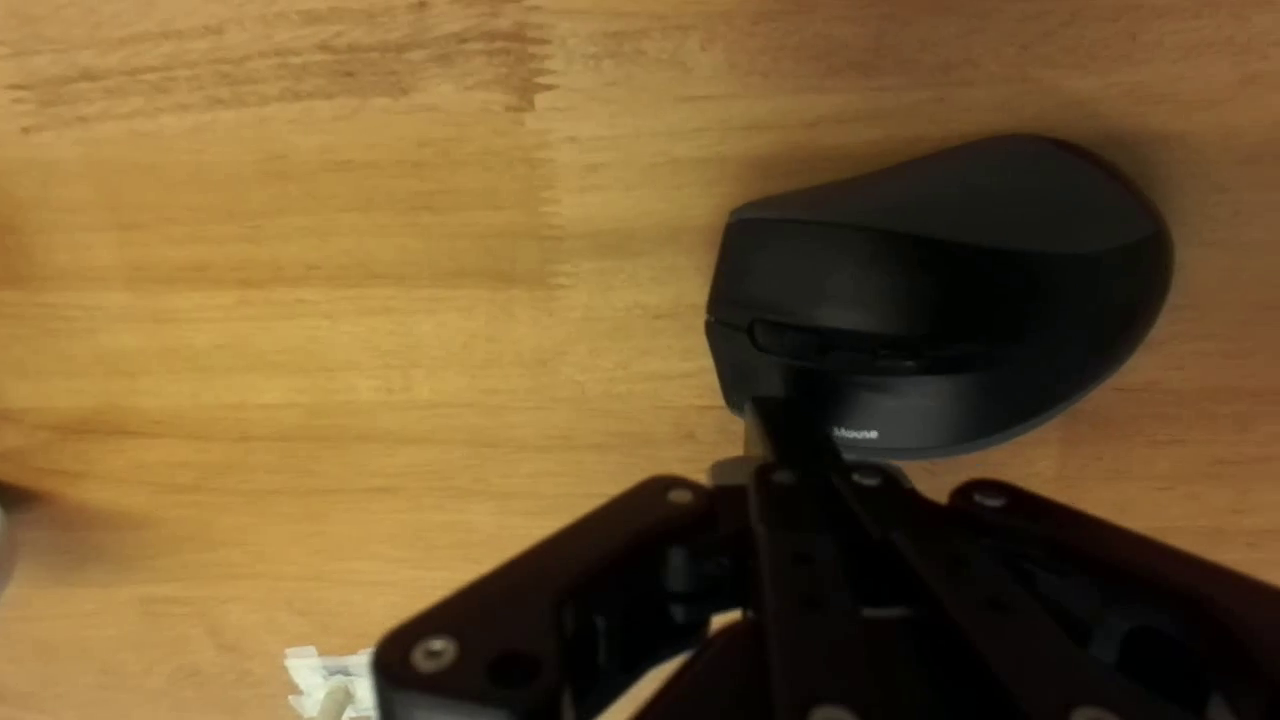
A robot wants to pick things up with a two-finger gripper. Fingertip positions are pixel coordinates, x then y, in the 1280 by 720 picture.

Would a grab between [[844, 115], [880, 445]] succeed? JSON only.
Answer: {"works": true}

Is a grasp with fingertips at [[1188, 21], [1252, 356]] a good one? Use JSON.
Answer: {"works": false, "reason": "misses"}

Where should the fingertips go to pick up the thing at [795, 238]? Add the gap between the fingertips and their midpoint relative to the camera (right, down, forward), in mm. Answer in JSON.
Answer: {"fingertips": [[793, 118], [849, 444]], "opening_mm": 86, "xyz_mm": [44, -16, 178]}

